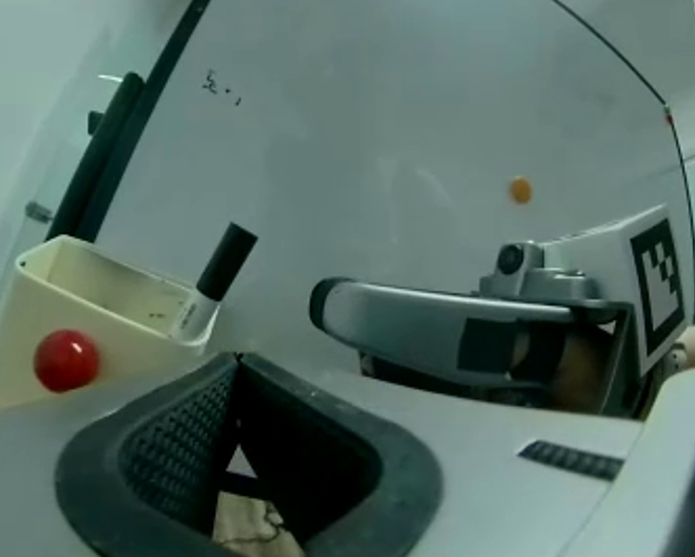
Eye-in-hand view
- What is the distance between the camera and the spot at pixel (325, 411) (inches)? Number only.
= 3.2
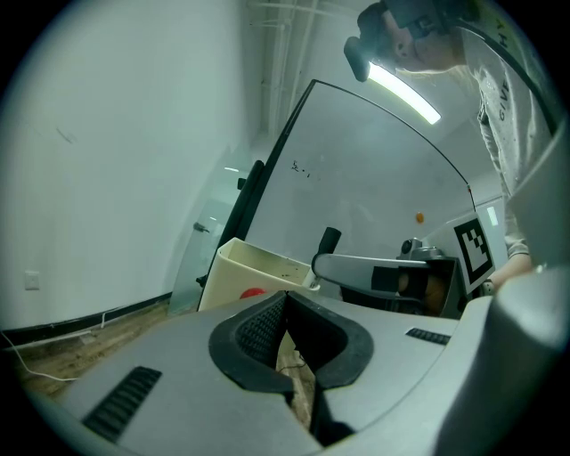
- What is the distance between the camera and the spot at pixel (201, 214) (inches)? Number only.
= 69.2
